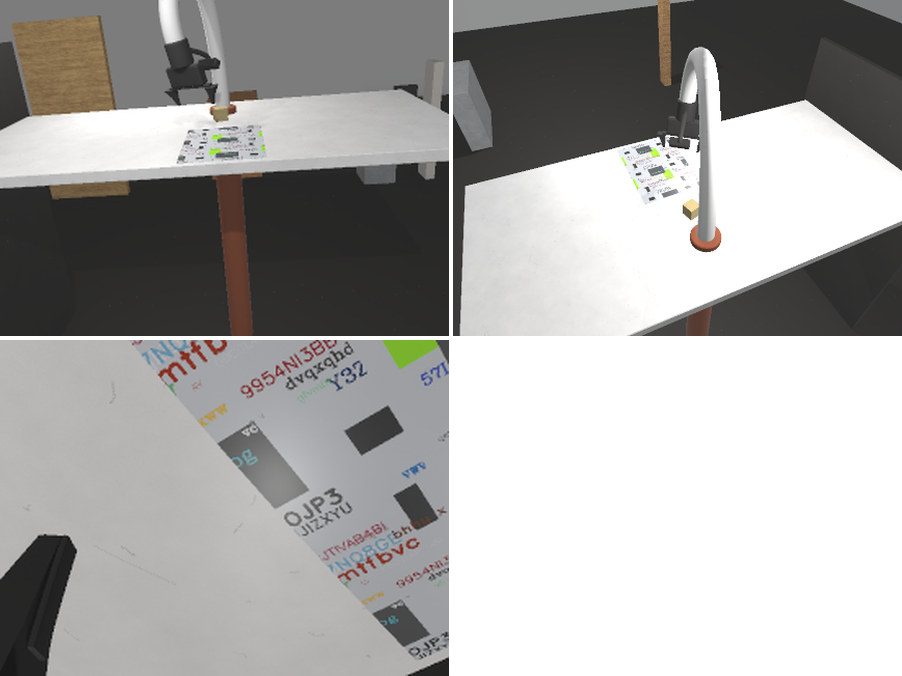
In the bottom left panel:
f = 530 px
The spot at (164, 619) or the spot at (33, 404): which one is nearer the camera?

The spot at (33, 404)

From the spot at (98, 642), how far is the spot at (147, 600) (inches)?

2 inches

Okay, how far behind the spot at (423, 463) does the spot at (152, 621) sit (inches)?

3 inches

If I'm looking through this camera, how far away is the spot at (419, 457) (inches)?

8 inches

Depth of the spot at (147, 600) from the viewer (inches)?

10 inches

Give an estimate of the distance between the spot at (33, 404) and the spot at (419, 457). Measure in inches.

6 inches

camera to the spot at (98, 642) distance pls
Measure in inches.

11 inches

